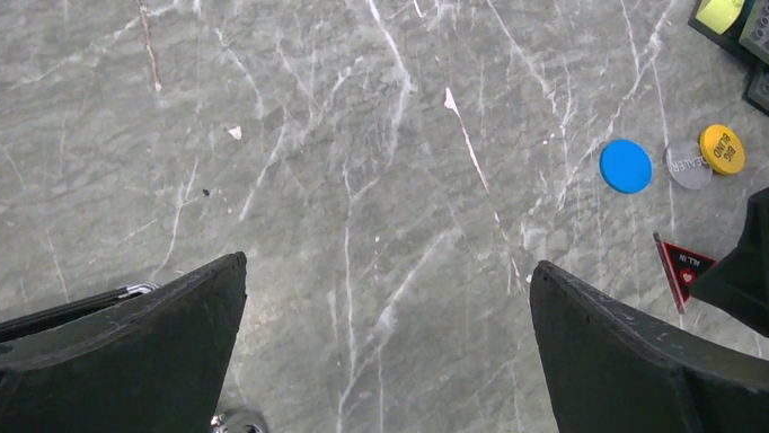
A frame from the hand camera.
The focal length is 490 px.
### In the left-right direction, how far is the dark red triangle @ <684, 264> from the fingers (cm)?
24.9 centimetres to the right.

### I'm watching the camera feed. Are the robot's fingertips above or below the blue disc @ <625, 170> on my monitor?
Below.

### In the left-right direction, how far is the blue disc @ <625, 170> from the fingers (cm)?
19.9 centimetres to the right.

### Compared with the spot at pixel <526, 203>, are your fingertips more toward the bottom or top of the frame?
Bottom.

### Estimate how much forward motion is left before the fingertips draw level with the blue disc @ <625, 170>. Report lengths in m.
0.223 metres.

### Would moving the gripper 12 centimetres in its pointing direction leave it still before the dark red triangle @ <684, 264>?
Yes.

